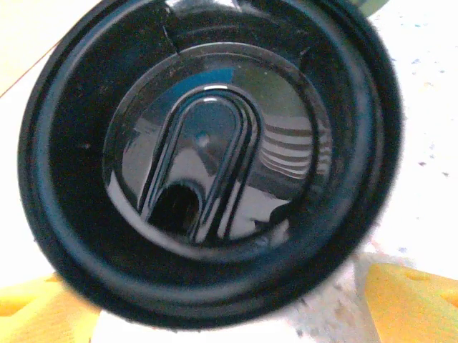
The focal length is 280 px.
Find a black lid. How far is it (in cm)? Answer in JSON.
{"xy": [209, 144], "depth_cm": 8.2}
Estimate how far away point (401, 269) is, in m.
0.083
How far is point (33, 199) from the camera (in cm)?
6.7
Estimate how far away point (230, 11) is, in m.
0.077
